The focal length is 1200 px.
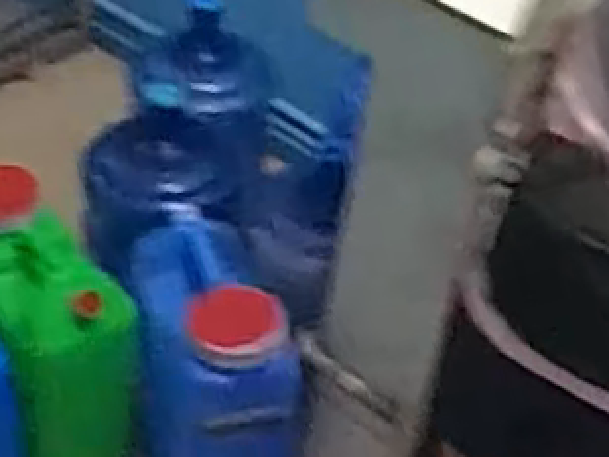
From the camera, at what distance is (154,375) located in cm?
150.8

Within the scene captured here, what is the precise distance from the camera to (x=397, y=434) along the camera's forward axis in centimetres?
147.2

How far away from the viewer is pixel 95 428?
157.6 cm

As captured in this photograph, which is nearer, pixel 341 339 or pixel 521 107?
pixel 521 107

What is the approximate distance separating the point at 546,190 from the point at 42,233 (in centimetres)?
89.0

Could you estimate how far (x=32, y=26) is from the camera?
2736mm

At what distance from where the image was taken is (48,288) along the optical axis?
152.0 centimetres

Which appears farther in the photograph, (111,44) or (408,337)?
(111,44)

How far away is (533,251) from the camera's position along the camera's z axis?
36.09 inches

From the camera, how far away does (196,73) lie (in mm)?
2057

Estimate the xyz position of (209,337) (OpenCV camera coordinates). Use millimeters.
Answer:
(-120, 138, 1505)

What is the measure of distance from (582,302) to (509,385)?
0.802 ft

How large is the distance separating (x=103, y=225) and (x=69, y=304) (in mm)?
276

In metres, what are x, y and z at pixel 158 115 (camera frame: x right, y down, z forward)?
(-0.218, -0.169, 1.788)

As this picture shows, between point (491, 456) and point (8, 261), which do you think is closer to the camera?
point (491, 456)

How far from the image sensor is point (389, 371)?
146.2cm

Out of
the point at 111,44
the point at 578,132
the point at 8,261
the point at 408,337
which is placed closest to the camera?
the point at 578,132

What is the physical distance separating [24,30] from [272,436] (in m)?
1.53

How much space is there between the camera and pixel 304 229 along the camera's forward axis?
1.70 m

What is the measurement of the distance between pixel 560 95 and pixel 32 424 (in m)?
0.92

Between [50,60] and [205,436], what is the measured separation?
4.593ft

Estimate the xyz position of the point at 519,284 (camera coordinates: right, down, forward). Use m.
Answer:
(0.164, 0.044, 0.932)

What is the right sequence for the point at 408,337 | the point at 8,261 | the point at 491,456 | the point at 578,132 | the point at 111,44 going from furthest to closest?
the point at 111,44, the point at 8,261, the point at 408,337, the point at 491,456, the point at 578,132
